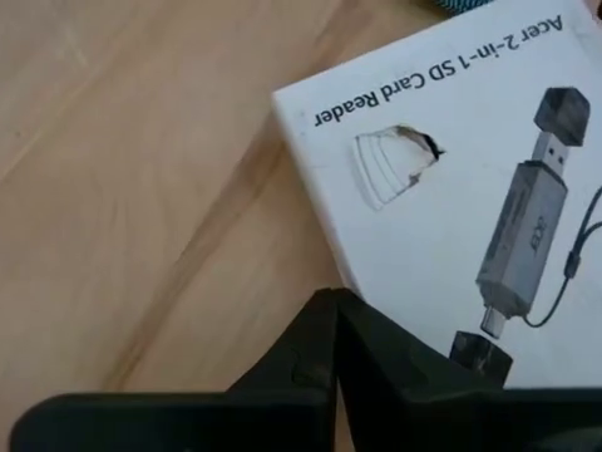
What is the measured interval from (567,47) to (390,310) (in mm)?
85

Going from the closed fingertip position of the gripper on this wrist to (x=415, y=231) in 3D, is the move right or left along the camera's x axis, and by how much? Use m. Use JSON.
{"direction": "right", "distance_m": 0.019}

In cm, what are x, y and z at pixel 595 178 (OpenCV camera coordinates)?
(7.5, -1.2, 10.4)

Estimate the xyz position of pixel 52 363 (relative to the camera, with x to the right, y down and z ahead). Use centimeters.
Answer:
(-5.9, 3.3, 9.4)

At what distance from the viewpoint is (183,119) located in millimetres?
125

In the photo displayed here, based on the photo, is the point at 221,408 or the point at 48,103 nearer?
the point at 221,408

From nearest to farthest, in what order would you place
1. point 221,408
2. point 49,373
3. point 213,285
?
1. point 221,408
2. point 49,373
3. point 213,285

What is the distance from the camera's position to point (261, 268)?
0.121 m

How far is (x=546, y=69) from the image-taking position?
0.352 ft

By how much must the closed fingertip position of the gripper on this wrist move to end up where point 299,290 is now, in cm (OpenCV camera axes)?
(-0.9, -0.1, 1.2)

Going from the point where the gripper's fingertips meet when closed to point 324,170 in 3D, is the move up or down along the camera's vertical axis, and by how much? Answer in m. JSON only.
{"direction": "up", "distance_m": 0.034}

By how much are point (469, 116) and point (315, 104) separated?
0.039m

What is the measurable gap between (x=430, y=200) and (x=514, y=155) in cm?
2.5

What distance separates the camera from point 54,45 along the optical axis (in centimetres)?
11.7

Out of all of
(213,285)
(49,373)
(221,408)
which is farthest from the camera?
(213,285)

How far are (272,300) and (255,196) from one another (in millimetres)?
32

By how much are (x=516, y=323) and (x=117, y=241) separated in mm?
103

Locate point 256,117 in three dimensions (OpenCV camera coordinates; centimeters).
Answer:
(-1.5, -3.6, 13.4)

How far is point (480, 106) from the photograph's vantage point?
4.11 inches

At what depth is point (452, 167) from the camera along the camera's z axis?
0.101 meters

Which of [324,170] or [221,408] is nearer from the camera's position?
[221,408]

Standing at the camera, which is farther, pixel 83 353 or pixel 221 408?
pixel 83 353

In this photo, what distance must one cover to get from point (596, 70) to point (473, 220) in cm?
5.4

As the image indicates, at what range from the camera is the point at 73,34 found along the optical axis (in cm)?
12.0

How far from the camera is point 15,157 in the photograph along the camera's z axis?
104 millimetres

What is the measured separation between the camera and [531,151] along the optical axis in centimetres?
10.3

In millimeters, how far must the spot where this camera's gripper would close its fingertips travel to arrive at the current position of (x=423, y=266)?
26
